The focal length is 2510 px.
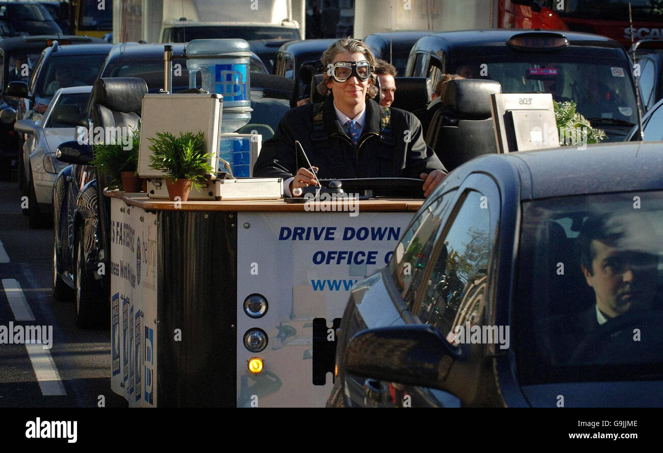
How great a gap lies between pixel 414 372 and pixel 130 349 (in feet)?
21.0

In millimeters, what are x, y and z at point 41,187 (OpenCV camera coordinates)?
(-3531, -471, 30462)

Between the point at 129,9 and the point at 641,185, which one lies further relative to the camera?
the point at 129,9

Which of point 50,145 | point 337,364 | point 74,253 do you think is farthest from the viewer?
point 50,145

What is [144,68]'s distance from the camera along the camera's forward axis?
25957 millimetres

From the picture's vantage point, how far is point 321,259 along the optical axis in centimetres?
1083

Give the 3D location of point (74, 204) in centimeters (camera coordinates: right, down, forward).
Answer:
(-201, -17, 1963)

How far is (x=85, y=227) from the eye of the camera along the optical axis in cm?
1853

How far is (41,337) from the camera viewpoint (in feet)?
59.4

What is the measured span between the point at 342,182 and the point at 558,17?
23.6 m

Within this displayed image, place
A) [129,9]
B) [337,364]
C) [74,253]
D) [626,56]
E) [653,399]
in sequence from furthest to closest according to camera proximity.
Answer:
[129,9] > [626,56] > [74,253] > [337,364] > [653,399]

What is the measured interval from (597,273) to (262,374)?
15.1 feet

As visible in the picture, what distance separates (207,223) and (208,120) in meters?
0.78

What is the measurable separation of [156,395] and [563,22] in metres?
24.7

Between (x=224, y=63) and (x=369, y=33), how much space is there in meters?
21.5

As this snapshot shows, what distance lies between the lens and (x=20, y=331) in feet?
60.3

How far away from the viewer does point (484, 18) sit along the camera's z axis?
32845 millimetres

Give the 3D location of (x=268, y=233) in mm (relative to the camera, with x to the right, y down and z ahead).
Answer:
(-271, 28, 10680)

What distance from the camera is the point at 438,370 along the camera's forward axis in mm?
5967

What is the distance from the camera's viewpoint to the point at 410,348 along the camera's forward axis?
239 inches

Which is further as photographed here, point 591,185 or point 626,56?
point 626,56

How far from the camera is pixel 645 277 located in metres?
6.24

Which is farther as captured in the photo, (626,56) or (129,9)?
(129,9)
